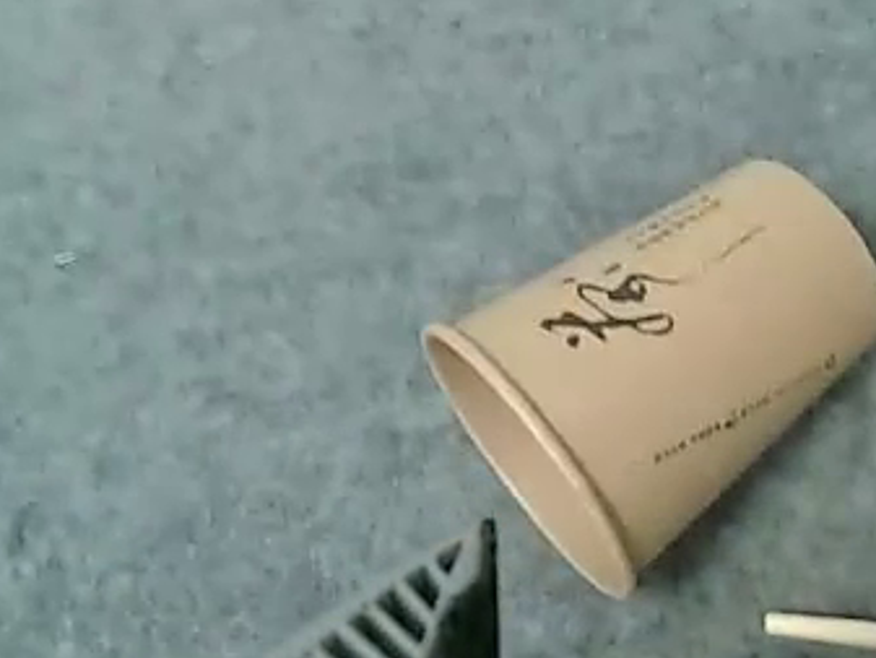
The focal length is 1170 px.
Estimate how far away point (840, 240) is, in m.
0.252
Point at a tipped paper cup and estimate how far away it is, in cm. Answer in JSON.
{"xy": [661, 368], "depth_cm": 24.2}
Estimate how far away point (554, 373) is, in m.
0.235
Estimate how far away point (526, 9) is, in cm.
39.8
